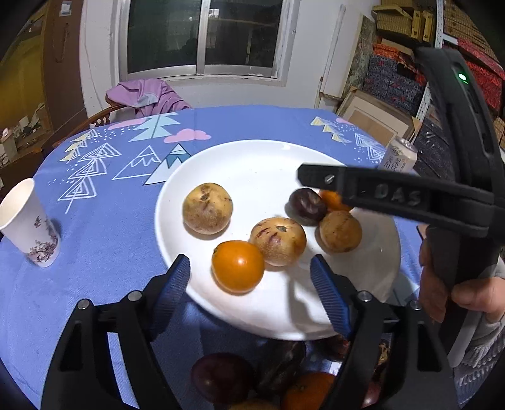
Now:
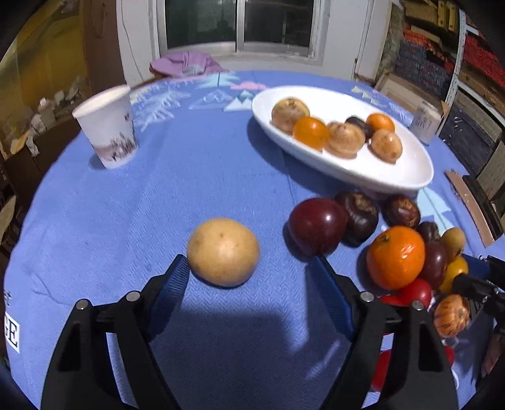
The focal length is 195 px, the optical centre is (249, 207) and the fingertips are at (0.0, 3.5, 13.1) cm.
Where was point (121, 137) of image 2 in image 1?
[39, 244]
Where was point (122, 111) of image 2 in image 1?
[31, 221]
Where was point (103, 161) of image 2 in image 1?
[33, 259]
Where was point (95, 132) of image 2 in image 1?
[16, 242]
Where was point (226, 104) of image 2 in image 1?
[153, 170]
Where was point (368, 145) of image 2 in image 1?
[316, 232]
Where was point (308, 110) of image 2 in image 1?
[231, 203]
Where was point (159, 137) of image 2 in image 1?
[81, 224]
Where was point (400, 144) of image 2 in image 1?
[358, 233]
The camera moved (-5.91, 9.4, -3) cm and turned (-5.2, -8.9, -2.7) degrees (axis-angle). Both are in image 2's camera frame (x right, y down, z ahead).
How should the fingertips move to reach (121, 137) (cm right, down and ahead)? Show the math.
In image 1: (39, 244)
Lens distortion: too large to triangulate
Depth ≈ 17.1 cm
Right of the camera ≈ -14.1 cm
Down from the camera ≈ -7.8 cm
From the fingertips = (right, down, depth) - fingertips = (-14.1, -7.8, 17.1) - (0.0, 3.5, 13.1) = (-14.1, -11.3, 4.0) cm
Would closing now pinch that exact spot? no
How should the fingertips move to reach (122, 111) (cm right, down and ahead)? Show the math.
In image 1: (31, 221)
Lens distortion: too large to triangulate
Depth ≈ 15.4 cm
Right of the camera ≈ -13.3 cm
Down from the camera ≈ -10.2 cm
From the fingertips = (right, down, depth) - fingertips = (-13.3, -10.2, 15.4) - (0.0, 3.5, 13.1) = (-13.3, -13.7, 2.3) cm
Would closing now pinch that exact spot? no
